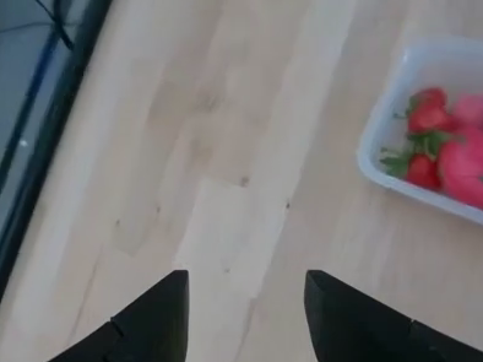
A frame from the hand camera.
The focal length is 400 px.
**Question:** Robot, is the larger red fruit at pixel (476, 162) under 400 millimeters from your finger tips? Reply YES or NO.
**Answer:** YES

